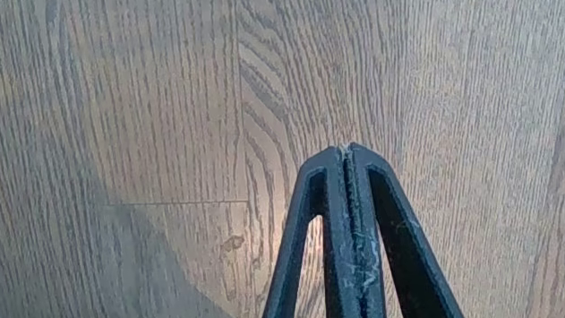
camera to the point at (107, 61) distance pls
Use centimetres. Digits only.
44.7
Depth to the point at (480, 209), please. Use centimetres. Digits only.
47.7
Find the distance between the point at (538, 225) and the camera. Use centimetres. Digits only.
48.0
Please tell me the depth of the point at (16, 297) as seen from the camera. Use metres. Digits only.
0.529
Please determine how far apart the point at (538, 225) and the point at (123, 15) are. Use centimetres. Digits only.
37.4
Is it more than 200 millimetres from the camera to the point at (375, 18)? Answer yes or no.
yes
